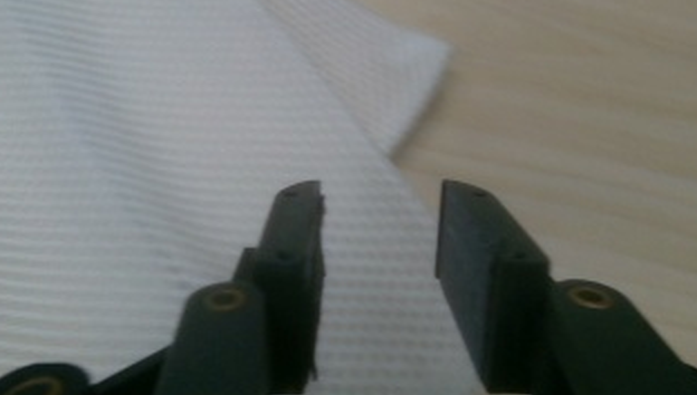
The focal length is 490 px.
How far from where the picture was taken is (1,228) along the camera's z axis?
0.155 metres

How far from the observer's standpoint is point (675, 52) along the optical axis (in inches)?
7.31

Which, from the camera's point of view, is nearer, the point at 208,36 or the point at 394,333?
the point at 394,333

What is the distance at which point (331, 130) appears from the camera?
168 mm

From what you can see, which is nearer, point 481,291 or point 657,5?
point 481,291

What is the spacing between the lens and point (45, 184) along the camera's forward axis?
15.9 cm

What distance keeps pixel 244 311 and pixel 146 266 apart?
102mm

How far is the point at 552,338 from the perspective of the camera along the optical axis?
0.068 meters

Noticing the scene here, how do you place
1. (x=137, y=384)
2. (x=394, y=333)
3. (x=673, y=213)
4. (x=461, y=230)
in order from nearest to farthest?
(x=137, y=384)
(x=461, y=230)
(x=394, y=333)
(x=673, y=213)

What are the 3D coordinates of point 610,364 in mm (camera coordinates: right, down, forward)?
(30, 19, 57)

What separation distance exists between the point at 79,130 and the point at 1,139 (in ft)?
0.089

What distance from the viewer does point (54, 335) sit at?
14.6 cm

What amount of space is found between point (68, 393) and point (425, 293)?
0.344ft

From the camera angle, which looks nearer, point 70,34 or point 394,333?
point 394,333

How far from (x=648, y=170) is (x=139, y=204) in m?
0.176

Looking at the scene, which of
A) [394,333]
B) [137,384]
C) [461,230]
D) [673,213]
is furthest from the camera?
[673,213]

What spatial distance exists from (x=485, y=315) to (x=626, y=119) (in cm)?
13.8

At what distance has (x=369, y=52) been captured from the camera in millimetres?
182

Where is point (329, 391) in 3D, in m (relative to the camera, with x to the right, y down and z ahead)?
(-0.005, 0.056, 0.140)

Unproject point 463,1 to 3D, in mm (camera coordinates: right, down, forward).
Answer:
(45, -78, 191)

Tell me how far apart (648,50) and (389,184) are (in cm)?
11.6

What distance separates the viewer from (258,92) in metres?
0.174

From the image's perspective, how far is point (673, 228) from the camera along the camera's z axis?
0.166 m
